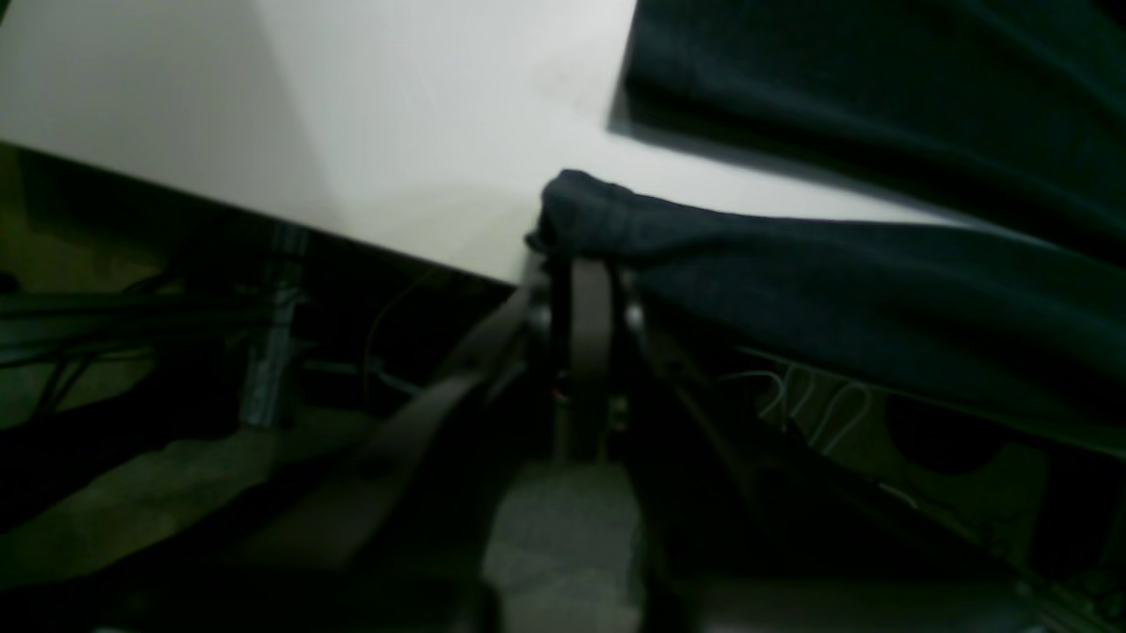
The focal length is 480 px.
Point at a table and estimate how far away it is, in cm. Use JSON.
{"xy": [396, 114], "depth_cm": 17.3}
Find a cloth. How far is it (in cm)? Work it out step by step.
Pixel: (880, 281)
Endpoints: (823, 368), (862, 223)
Apparent span = √((862 - 823)² + (368 - 223)²) = 150 px
Actual span ≈ 5.1 cm
Depth = focal length · actual span / apparent span = 480 · 5.1 / 150 = 16.3 cm
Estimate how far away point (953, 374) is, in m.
0.17
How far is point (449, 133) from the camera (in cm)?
17.3
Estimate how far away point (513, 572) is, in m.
0.95
